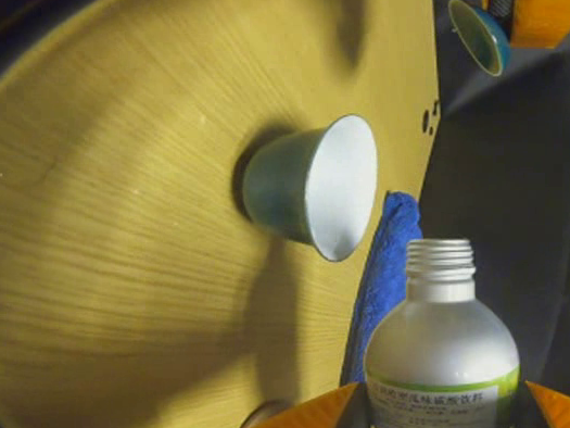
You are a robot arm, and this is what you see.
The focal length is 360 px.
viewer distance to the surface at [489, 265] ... 44 cm
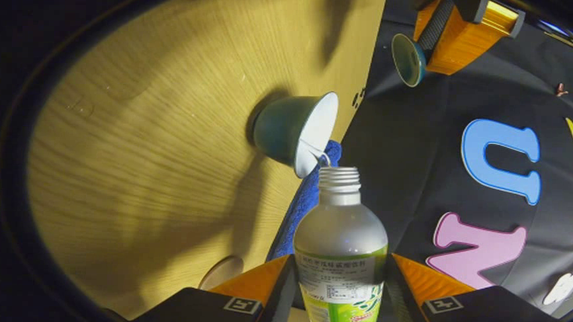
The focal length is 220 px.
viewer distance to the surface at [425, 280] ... 7 cm
